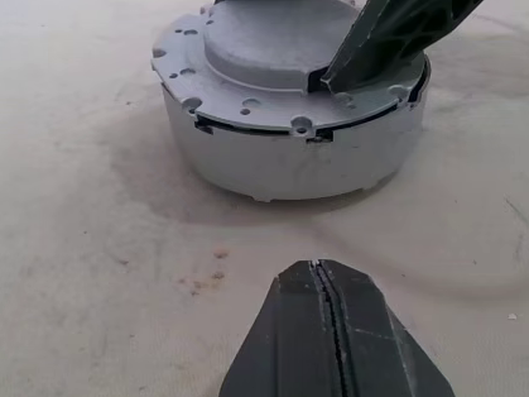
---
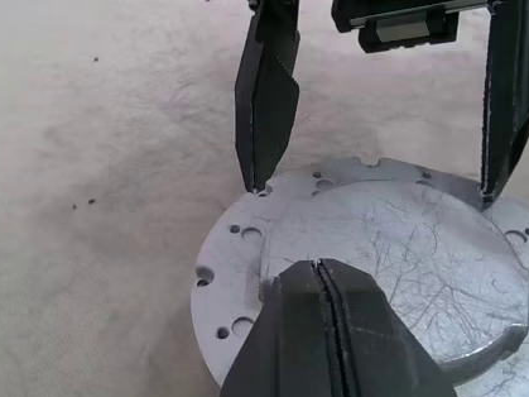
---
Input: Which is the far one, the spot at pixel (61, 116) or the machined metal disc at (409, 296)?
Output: the spot at pixel (61, 116)
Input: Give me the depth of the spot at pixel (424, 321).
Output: 10.6 cm
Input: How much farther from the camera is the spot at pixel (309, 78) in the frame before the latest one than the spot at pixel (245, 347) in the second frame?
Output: 7.3 cm
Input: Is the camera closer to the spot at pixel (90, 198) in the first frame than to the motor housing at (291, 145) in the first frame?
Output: no
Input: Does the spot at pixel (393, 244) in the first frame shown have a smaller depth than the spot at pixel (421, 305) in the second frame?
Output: no
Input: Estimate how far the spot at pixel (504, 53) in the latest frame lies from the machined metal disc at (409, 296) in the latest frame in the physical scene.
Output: 7.2 cm
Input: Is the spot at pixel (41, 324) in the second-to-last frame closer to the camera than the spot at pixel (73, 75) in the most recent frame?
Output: yes
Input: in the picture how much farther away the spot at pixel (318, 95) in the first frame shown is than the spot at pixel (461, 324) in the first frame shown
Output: 2.3 cm
